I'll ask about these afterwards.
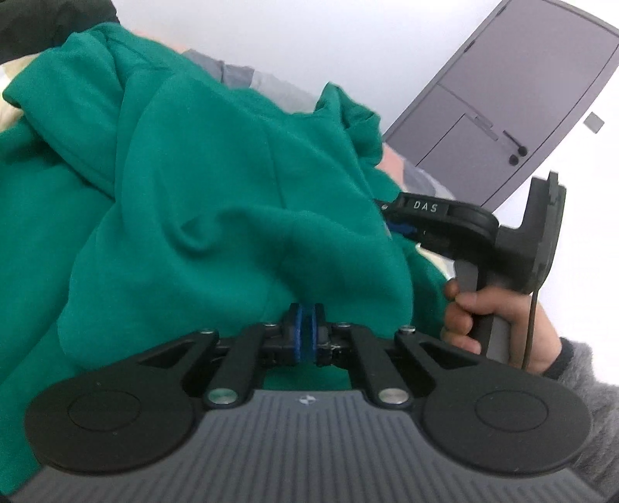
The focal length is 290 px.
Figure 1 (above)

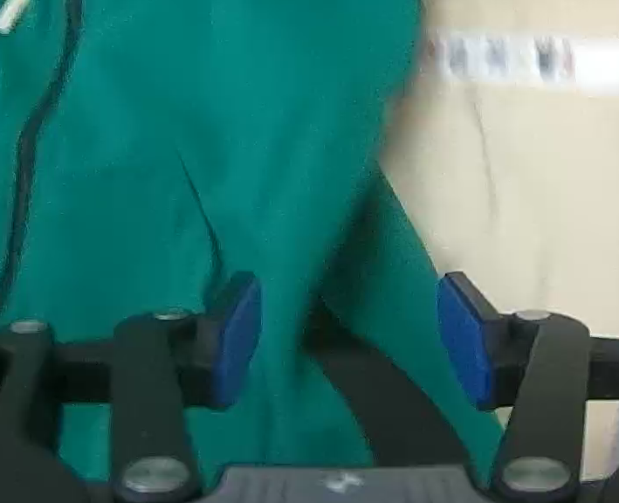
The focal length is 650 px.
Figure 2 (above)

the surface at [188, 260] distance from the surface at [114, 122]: 3.9 in.
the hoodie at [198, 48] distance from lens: 13.3 in.
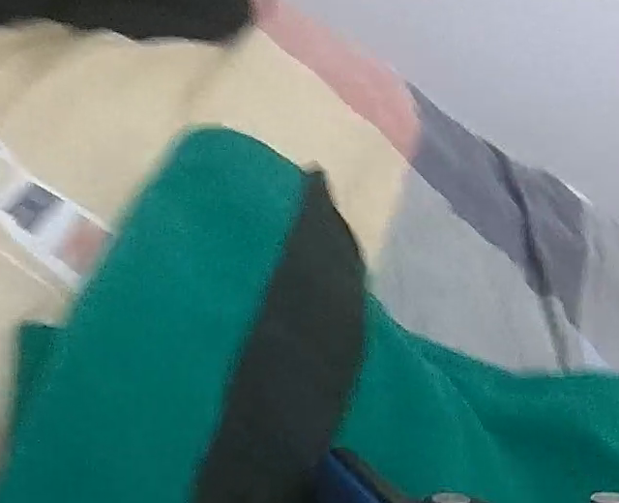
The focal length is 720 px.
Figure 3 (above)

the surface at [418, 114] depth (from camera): 20.0 in.
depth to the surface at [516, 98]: 61.3 in.
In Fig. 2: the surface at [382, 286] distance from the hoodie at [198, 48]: 6.6 in.
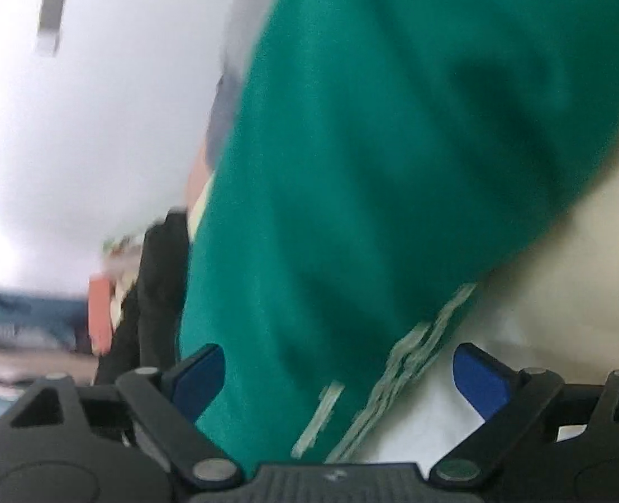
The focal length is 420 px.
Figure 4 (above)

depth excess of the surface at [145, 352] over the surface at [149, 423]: 24.1 in.
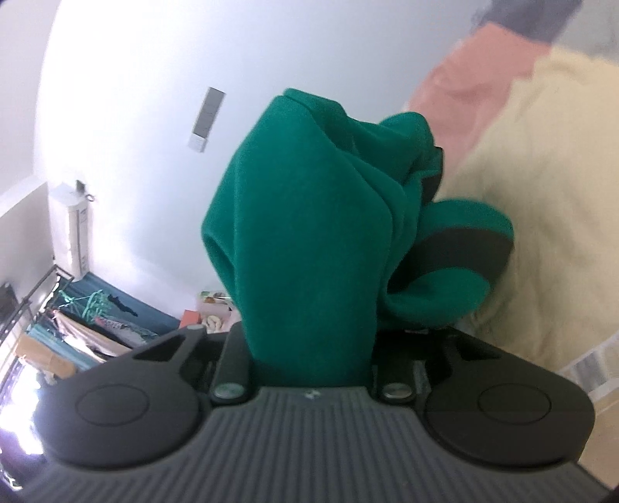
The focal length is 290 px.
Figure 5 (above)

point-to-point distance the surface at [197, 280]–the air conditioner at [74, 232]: 43.3 in.
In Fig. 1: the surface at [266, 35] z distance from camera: 46.9 in.
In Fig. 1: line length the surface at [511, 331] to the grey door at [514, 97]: 60.5 in.
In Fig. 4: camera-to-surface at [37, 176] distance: 64.3 in.
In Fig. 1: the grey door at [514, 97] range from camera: 42.4 in.
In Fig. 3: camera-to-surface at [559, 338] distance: 16.7 in.
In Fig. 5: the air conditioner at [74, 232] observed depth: 62.7 in.
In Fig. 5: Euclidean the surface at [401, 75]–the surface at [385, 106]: 7.8 in.
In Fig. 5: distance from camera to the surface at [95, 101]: 49.4 in.
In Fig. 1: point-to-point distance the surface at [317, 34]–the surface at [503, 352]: 63.7 in.
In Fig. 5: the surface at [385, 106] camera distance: 52.3 in.
